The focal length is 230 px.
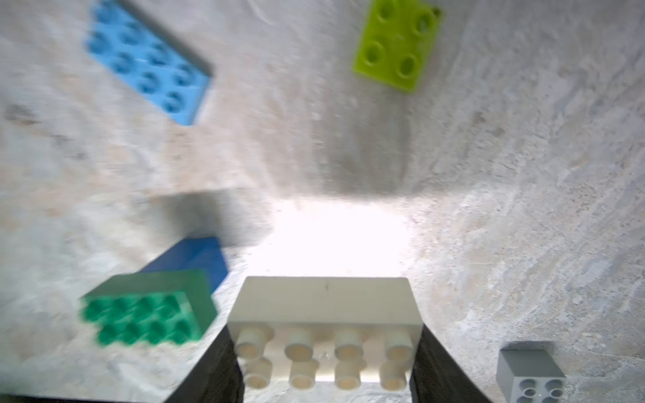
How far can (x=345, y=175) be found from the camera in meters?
0.142

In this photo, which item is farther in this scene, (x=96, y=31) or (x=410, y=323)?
(x=96, y=31)

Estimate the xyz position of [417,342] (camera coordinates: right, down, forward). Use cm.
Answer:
(3.0, 4.5, 7.5)

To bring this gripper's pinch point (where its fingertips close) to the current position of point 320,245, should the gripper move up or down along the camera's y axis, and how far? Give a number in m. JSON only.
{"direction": "up", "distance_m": 0.019}

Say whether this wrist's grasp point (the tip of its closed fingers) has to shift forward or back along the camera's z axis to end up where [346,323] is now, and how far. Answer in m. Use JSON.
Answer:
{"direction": "back", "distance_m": 0.022}

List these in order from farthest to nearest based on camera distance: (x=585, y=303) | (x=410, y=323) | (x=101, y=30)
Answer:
(x=585, y=303) > (x=101, y=30) > (x=410, y=323)

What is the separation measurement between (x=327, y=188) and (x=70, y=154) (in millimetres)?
184

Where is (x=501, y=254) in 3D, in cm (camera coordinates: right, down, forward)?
(11.2, 3.4, 14.8)

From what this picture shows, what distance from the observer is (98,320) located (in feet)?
0.408

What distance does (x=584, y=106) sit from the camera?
0.116m

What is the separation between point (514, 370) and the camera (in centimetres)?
15.8

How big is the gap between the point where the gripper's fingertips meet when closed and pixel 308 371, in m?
0.020

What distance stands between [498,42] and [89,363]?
0.431 metres

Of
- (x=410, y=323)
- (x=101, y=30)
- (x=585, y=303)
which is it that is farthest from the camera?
(x=585, y=303)

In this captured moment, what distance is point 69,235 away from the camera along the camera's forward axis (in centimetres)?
18.4

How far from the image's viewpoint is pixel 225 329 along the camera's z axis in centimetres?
8.1

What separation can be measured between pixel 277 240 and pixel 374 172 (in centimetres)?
8.1

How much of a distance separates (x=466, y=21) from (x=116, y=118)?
0.211 meters

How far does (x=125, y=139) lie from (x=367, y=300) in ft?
0.590

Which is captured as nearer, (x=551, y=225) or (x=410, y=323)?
(x=410, y=323)

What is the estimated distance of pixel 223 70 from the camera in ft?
0.427

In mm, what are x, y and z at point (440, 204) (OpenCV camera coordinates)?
(70, 3, 141)

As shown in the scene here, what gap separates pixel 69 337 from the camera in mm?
229

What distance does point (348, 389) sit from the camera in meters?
0.079

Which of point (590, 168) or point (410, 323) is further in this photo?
point (590, 168)

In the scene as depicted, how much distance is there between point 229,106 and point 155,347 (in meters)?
0.230

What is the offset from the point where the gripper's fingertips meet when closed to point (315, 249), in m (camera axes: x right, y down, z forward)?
(-0.009, -0.017, 0.067)
